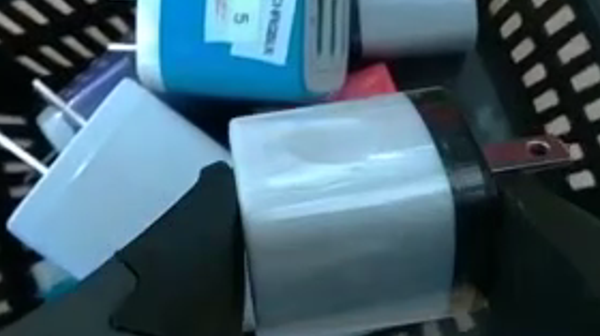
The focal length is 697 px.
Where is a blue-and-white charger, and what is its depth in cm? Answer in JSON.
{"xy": [242, 27], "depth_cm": 13.5}
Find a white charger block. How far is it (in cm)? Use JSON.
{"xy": [339, 225], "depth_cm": 8.7}
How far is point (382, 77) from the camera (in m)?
0.161
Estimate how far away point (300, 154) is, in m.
0.094
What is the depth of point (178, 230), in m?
0.080
